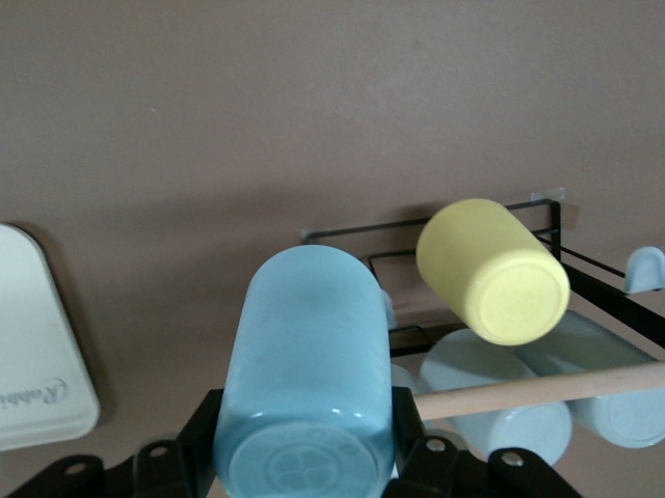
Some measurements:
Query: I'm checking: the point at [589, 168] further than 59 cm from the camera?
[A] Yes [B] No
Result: [B]
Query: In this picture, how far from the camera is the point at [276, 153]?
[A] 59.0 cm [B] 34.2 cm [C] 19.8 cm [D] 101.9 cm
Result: [B]
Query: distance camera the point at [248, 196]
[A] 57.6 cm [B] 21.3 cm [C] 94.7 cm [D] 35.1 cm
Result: [D]
